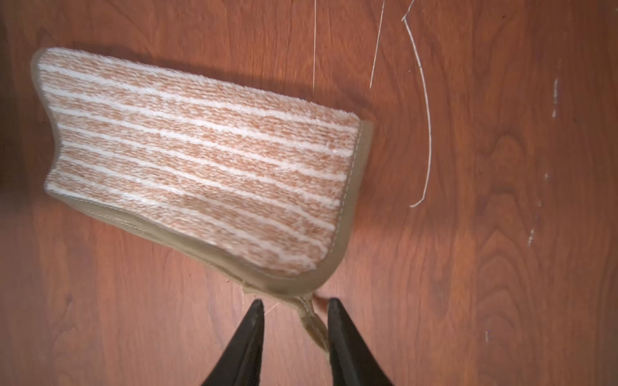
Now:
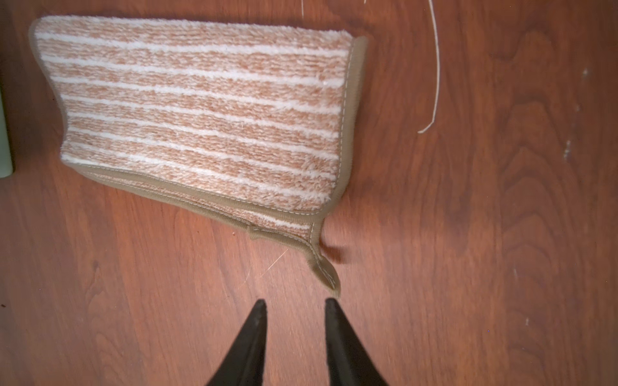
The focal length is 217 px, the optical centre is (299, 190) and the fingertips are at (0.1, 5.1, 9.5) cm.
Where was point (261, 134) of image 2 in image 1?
[259, 189]
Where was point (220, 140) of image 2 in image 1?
[221, 191]
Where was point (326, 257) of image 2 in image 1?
[319, 314]
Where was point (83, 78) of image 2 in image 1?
[85, 113]
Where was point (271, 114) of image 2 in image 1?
[275, 172]
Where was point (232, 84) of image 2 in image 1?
[240, 140]
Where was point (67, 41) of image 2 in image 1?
[73, 77]
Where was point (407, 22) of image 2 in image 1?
[406, 110]
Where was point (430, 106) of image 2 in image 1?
[421, 185]
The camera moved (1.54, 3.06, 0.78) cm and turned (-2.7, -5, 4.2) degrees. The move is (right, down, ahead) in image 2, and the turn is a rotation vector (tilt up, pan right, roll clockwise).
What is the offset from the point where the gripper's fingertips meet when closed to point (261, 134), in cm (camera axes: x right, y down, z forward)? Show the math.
Same point in image 1: (259, 189)
Lens distortion: small, but non-square pixels can throw off triangulation
Estimated depth ~ 15.0 cm
Right of the camera ~ -2.7 cm
Down from the camera ~ -3.6 cm
From the fingertips = (right, down, depth) - fingertips = (-2.7, -3.6, 15.0) - (0.1, 5.1, 9.5) = (-2.8, -8.7, 5.5) cm
Between the fingers? no
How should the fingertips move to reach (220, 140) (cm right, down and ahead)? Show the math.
Same point in image 1: (221, 191)
Lens distortion: small, but non-square pixels can throw off triangulation
Estimated depth ~ 15.7 cm
Right of the camera ~ -5.7 cm
Down from the camera ~ -3.4 cm
From the fingertips = (right, down, depth) - fingertips = (-5.7, -3.4, 15.7) - (0.1, 5.1, 9.5) = (-5.8, -8.5, 6.2) cm
Between the fingers? no
